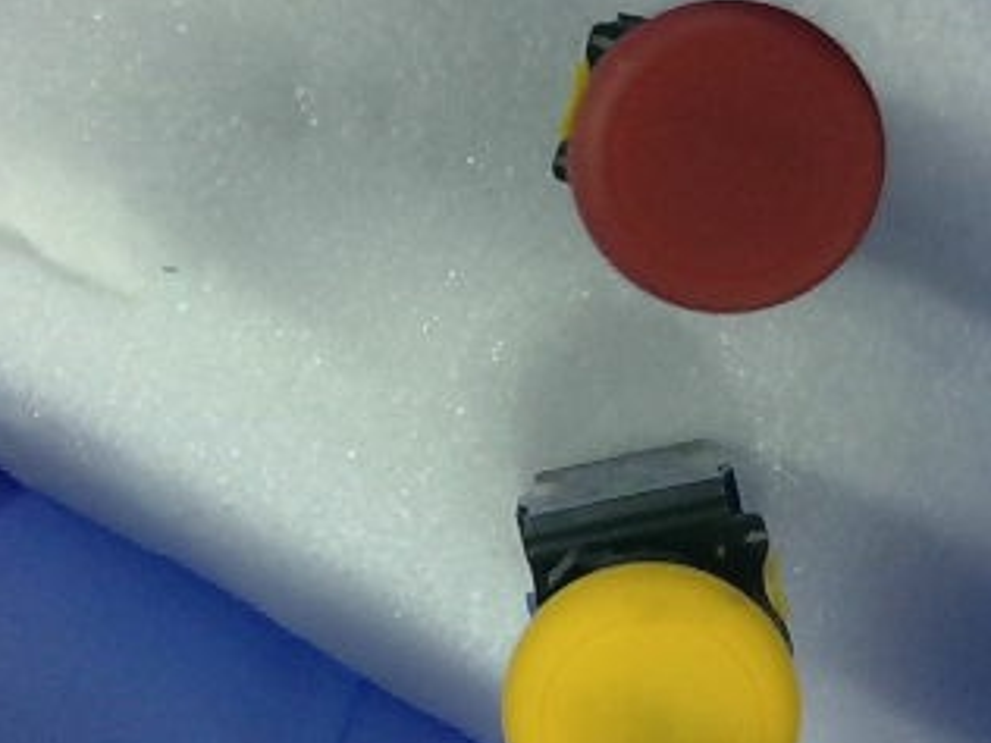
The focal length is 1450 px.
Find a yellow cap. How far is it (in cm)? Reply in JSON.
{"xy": [650, 700], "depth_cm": 18.5}
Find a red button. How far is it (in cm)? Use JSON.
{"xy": [726, 136], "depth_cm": 17.3}
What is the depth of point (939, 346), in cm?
25.4
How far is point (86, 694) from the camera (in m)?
0.226
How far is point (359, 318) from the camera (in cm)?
25.6
